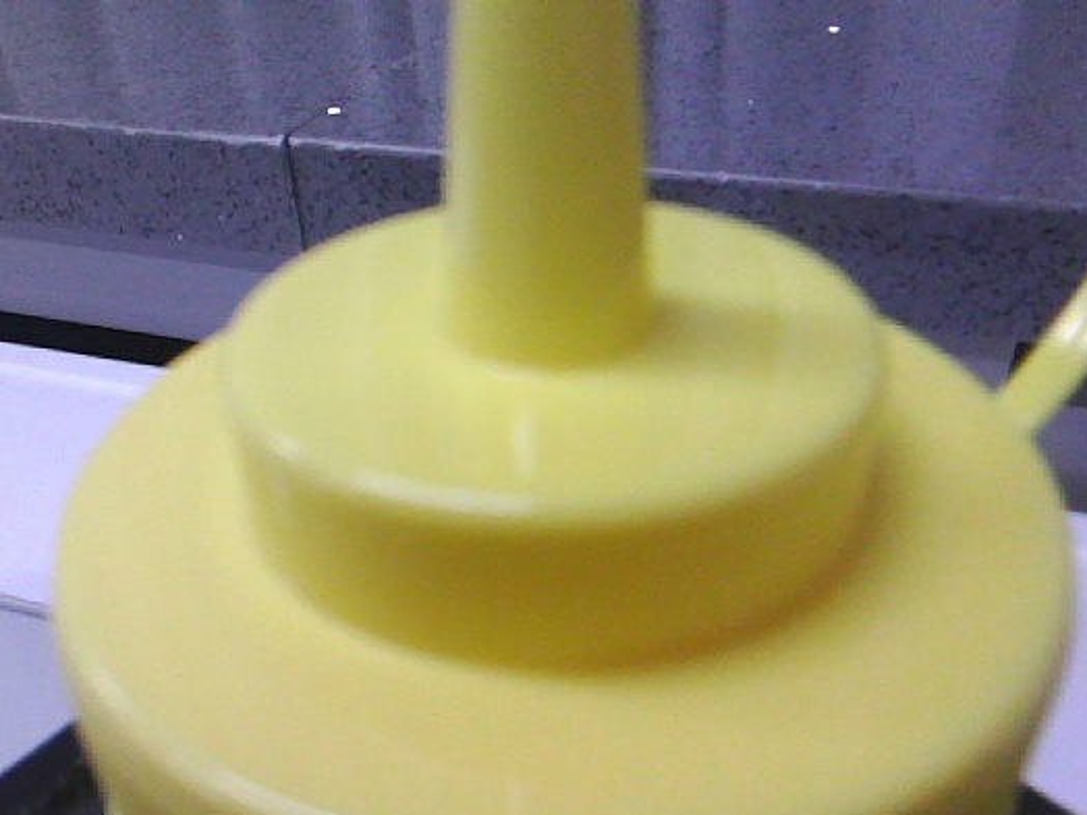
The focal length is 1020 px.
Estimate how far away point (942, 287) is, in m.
0.279
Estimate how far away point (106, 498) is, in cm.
6.1
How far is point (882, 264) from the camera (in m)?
0.281
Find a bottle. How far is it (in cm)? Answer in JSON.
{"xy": [565, 606], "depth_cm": 4.6}
